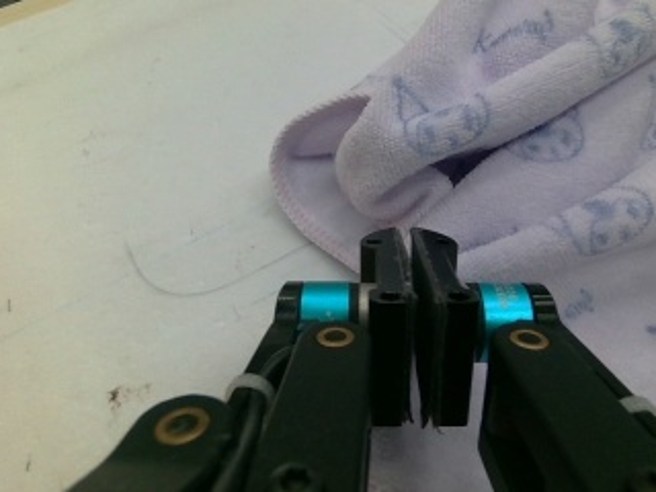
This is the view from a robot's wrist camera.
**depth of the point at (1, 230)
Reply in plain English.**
In this image, the depth of the point at (1, 230) is roughly 18.1 centimetres.

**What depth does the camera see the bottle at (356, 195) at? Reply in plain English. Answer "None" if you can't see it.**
None

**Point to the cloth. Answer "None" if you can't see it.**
(542, 132)

